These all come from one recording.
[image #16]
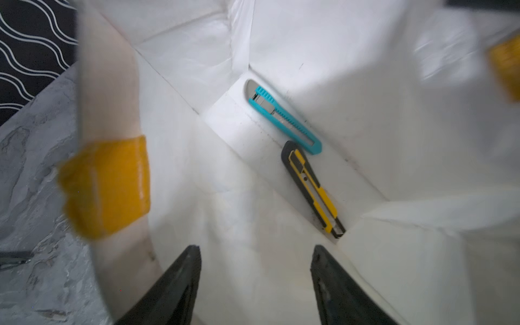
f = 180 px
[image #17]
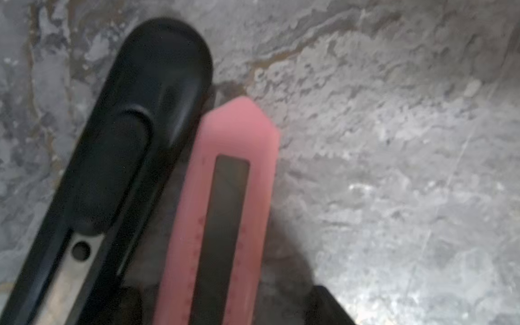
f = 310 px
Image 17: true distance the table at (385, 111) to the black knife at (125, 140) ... 75mm
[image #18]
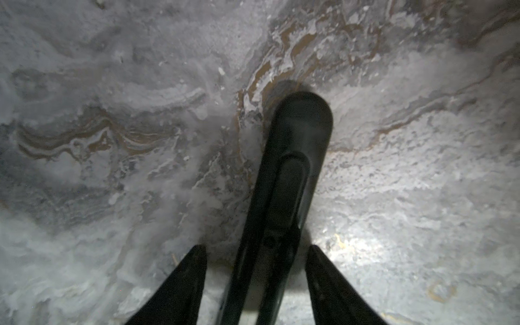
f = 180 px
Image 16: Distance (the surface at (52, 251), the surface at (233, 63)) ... 383mm
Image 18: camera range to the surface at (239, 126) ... 91mm
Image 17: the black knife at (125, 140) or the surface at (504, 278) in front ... the black knife at (125, 140)
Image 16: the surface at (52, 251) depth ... 278mm
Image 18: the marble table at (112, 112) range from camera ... 93mm
